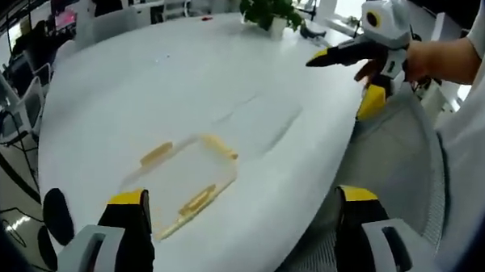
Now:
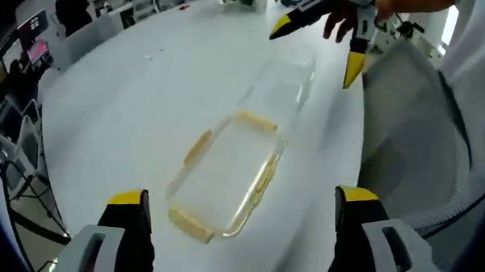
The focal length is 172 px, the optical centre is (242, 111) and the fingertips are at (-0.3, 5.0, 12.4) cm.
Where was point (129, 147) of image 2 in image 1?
[110, 136]
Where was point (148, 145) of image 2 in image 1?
[123, 139]
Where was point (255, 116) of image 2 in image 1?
[219, 142]
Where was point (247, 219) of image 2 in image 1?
[177, 229]
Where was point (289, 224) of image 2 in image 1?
[217, 244]
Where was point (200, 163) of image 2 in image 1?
[157, 169]
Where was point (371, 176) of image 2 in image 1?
[323, 221]
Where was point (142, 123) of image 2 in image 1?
[127, 118]
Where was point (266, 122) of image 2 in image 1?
[227, 150]
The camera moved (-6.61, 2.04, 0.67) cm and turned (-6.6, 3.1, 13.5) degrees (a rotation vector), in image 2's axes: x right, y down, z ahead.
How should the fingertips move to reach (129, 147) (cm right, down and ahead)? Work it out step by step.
Same point in image 1: (110, 136)
Lens distortion: too large to triangulate
Estimated depth ~ 24.9 cm
Right of the camera ~ -19.8 cm
Down from the camera ~ 6.3 cm
From the fingertips = (right, down, depth) - fingertips = (-19.8, 6.3, 24.9) - (-0.3, 5.0, 12.4) = (-19.5, 1.3, 12.5) cm
Between the fingers? no
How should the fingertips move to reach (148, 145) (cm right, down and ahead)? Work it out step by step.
Same point in image 1: (123, 139)
Lens distortion: too large to triangulate
Estimated depth ~ 25.4 cm
Right of the camera ~ -15.9 cm
Down from the camera ~ 5.7 cm
From the fingertips = (right, down, depth) - fingertips = (-15.9, 5.7, 25.4) - (-0.3, 5.0, 12.4) = (-15.6, 0.7, 13.0) cm
Between the fingers? no
